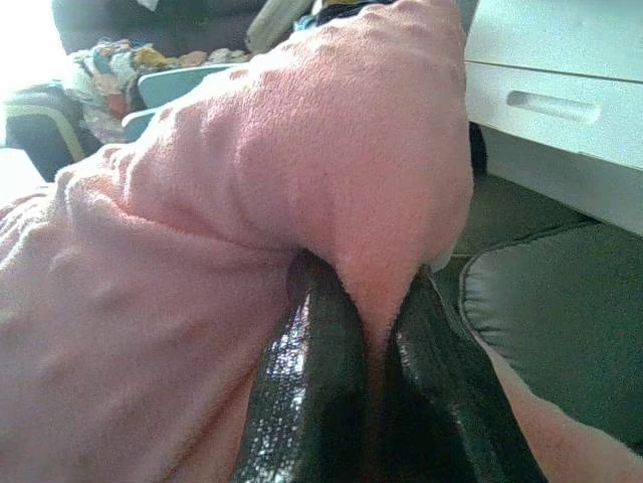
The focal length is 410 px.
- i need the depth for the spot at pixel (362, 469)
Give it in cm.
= 6.5
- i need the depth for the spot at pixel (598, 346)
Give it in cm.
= 43.5
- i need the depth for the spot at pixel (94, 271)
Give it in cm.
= 10.7
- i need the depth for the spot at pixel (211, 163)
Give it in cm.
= 9.8
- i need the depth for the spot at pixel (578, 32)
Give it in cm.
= 52.9
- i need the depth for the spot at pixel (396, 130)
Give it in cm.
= 8.0
